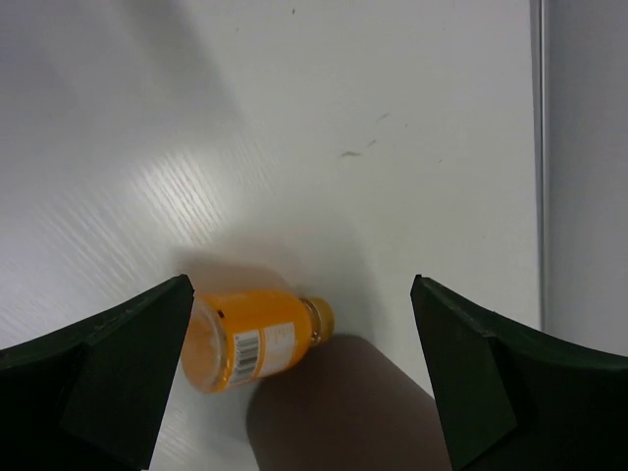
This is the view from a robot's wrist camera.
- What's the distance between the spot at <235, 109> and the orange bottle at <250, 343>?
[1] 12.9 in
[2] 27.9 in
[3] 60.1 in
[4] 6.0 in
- 4
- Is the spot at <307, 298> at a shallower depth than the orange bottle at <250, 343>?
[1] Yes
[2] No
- 2
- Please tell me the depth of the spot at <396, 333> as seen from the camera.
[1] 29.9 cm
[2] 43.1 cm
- 2
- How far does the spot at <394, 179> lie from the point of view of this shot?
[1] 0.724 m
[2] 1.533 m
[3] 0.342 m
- 3
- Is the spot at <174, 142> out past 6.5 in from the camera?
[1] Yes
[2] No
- 1
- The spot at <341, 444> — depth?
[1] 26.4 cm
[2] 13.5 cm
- 1
